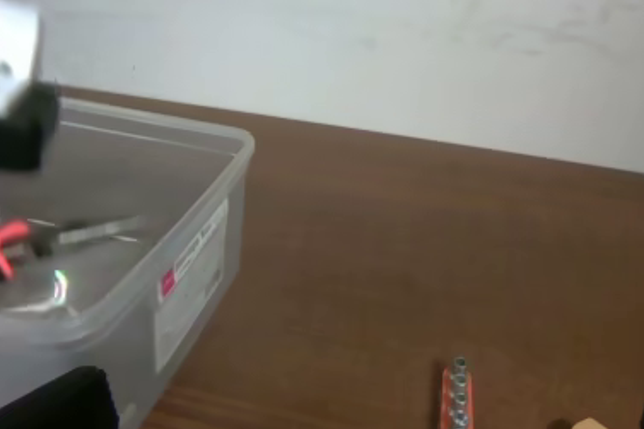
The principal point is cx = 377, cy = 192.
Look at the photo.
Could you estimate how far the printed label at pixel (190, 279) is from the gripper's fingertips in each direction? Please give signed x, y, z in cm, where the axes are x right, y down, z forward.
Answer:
-9.4, 0.9, 18.4
